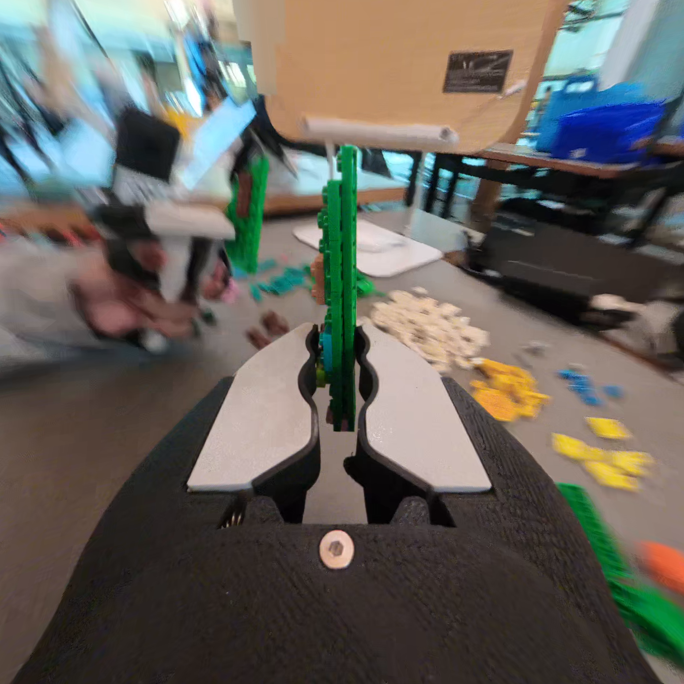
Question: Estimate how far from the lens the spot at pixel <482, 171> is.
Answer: approx. 1.739 m

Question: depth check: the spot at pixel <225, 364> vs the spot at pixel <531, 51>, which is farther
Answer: the spot at pixel <531, 51>

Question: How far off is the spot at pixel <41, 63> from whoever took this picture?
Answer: approx. 0.334 m

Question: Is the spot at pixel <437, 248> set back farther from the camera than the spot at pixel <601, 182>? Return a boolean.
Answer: false

